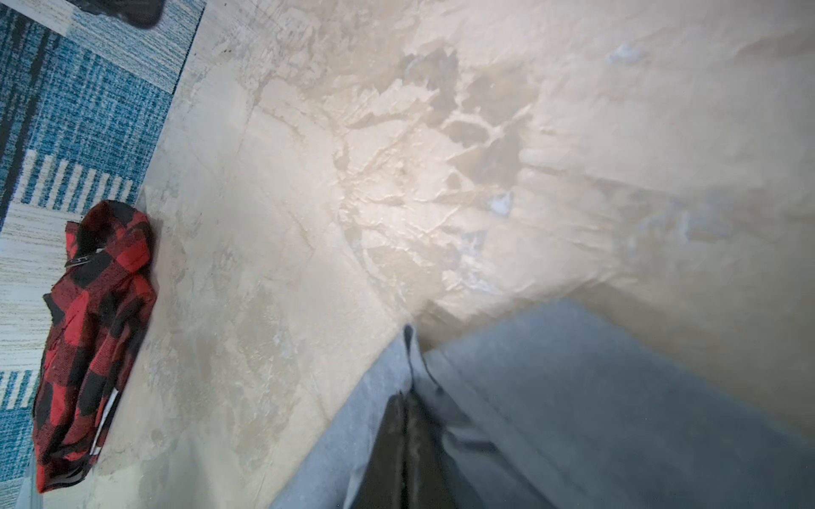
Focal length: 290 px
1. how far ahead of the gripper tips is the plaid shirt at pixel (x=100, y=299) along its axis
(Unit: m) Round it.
0.16 metres
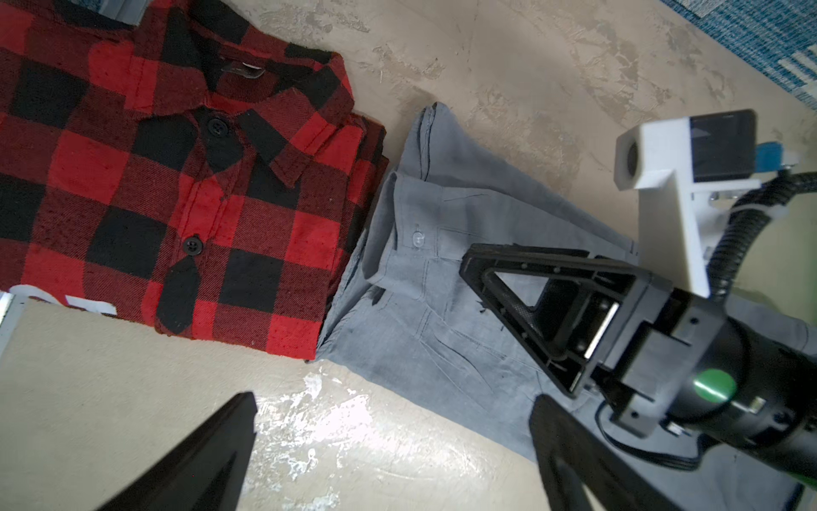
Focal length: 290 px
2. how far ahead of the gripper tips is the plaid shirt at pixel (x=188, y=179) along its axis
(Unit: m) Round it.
0.15 metres
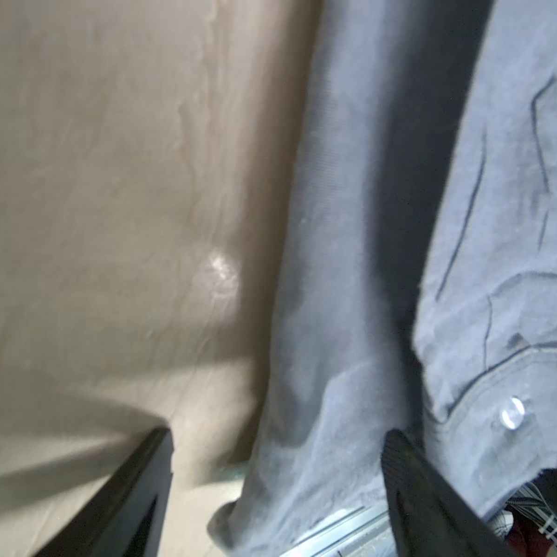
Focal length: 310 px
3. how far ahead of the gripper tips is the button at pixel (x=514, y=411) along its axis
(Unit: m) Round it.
0.03 metres
